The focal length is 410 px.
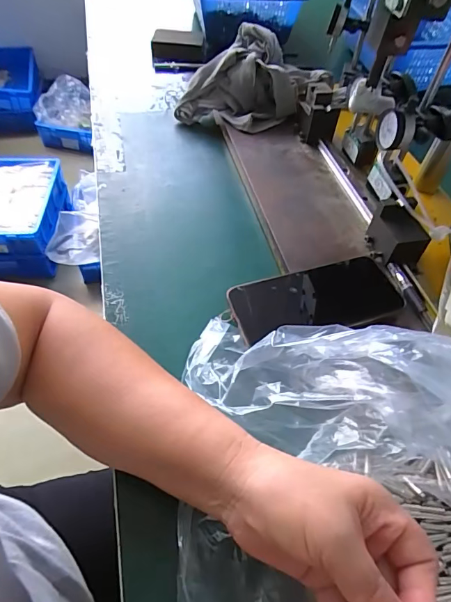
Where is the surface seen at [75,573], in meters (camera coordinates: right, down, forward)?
(-0.151, 0.273, 0.408)

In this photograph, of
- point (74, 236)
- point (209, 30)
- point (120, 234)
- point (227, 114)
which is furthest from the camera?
point (74, 236)

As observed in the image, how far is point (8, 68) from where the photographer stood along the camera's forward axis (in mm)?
2331

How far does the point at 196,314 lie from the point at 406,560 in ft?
0.893

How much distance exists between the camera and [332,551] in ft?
0.669

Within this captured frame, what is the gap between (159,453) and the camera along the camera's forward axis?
0.260m

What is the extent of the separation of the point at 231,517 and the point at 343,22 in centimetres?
64.4

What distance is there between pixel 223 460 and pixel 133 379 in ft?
0.284

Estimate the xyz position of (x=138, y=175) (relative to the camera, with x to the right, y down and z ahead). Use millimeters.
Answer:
(-117, -169, 549)

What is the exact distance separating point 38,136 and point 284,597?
2.171 m

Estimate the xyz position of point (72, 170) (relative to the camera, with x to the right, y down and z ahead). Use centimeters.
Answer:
(-69.2, -59.2, 185.0)

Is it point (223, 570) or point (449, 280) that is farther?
point (449, 280)

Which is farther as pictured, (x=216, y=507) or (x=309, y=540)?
(x=216, y=507)

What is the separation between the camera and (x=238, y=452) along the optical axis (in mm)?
245

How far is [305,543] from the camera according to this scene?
0.209 m

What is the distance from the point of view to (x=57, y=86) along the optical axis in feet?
6.112

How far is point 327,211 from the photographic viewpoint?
477mm

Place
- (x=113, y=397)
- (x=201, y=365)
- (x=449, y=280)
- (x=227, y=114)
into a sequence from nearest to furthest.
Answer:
(x=113, y=397) < (x=201, y=365) < (x=449, y=280) < (x=227, y=114)

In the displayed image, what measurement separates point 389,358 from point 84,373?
22.5cm

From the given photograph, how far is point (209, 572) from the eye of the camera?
10.10 inches

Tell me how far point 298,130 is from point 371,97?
184 millimetres

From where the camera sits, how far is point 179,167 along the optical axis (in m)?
0.566

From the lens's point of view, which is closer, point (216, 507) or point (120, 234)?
point (216, 507)
